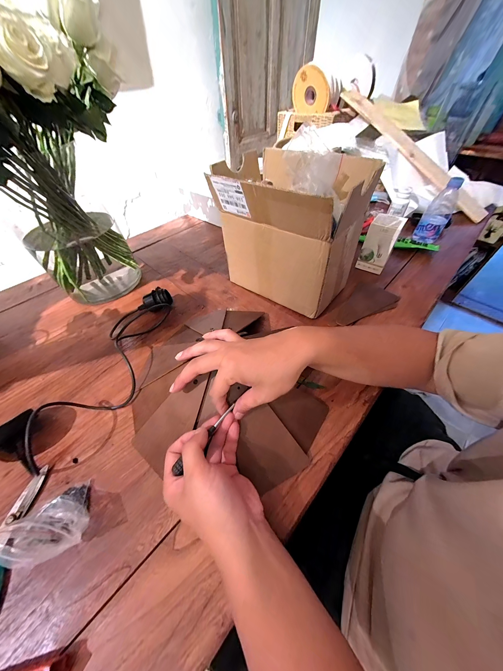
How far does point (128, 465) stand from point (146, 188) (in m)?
1.223

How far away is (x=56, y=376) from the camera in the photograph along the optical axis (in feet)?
1.416

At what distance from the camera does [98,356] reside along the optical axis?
0.456m

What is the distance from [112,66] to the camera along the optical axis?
0.354 meters

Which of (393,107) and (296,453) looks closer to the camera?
(296,453)

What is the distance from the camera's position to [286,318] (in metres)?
0.501

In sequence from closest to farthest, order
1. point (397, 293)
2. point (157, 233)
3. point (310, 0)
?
point (397, 293) < point (157, 233) < point (310, 0)

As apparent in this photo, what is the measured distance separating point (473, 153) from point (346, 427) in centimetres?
147.1

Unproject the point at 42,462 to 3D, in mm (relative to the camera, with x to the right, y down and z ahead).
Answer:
(-314, 190, 330)

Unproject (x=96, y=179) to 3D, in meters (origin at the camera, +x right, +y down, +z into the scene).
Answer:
(-0.696, -0.700, 0.987)

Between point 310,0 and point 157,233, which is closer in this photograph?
point 157,233

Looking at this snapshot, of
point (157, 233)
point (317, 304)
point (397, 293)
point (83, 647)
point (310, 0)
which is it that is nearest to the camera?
point (83, 647)

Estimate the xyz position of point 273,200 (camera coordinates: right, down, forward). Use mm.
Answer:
(34, -214, 347)

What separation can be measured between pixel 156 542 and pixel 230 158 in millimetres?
1551

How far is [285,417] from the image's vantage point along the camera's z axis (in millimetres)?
314

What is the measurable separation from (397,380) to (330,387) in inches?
3.95

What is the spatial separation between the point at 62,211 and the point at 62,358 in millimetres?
299

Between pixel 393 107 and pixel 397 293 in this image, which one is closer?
pixel 397 293

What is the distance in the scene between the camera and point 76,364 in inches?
17.60

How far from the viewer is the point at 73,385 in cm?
41.6

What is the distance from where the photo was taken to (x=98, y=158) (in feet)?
3.083

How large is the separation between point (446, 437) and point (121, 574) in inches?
26.31

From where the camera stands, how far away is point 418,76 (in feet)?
3.129
